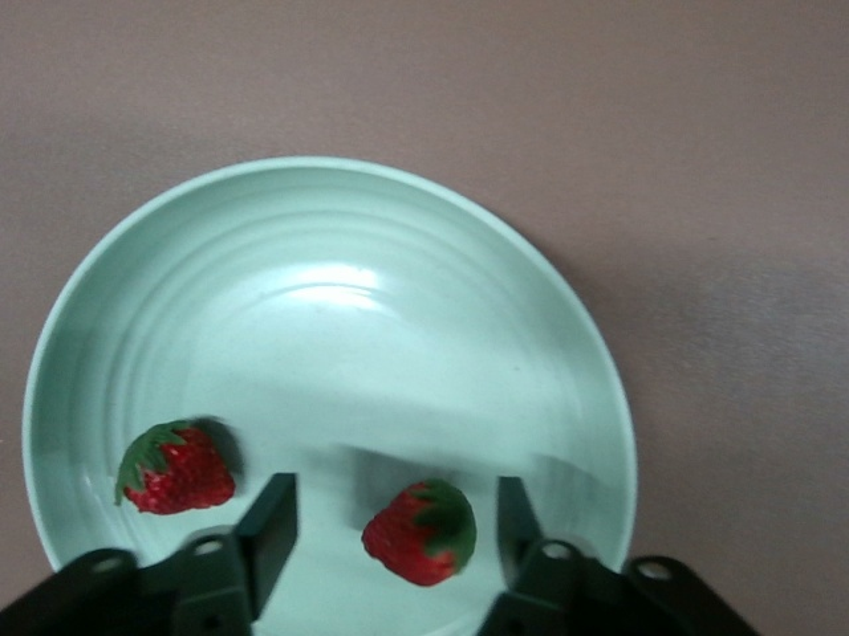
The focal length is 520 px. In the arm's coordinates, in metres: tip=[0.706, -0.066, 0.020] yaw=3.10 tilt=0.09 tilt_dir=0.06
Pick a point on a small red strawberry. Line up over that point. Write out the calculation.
Small red strawberry: at (422, 535)
Going straight down, the gripper lands at: (396, 517)
Error right in the picture ≈ 0.009 m
Error up in the picture ≈ -0.002 m
Picture right, in the arm's axes = (cos(yaw), sin(yaw)) = (cos(3.10), sin(3.10)) = (-0.999, 0.042)
Picture up, in the arm's axes = (-sin(yaw), cos(yaw)) = (-0.042, -0.999)
Move = error right × picture right + error up × picture up = 0.009 × (-0.999, 0.042) + (-0.002) × (-0.042, -0.999) = (-0.009, 0.002) m
Target = tip + move = (0.706, -0.066) + (-0.009, 0.002) = (0.697, -0.064) m
Length of the move = √((-0.009)² + 0.002²) = 0.009 m
Lined up before the move (within 0.02 m)? 0.009 < 0.02, so yes
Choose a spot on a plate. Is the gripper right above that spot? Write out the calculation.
Plate: at (378, 341)
Going straight down, the gripper lands at: (396, 517)
Error right in the picture ≈ -0.007 m
Error up in the picture ≈ 0.056 m
Picture right, in the arm's axes = (cos(yaw), sin(yaw)) = (cos(3.10), sin(3.10)) = (-0.999, 0.042)
Picture up, in the arm's axes = (-sin(yaw), cos(yaw)) = (-0.042, -0.999)
Move = error right × picture right + error up × picture up = -0.007 × (-0.999, 0.042) + 0.056 × (-0.042, -0.999) = (0.005, -0.056) m
Target = tip + move = (0.706, -0.066) + (0.005, -0.056) = (0.711, -0.122) m
Length of the move = √(0.005² + (-0.056)²) = 0.056 m
Lined up (within 0.02 m)? 0.056 ≥ 0.02, so no
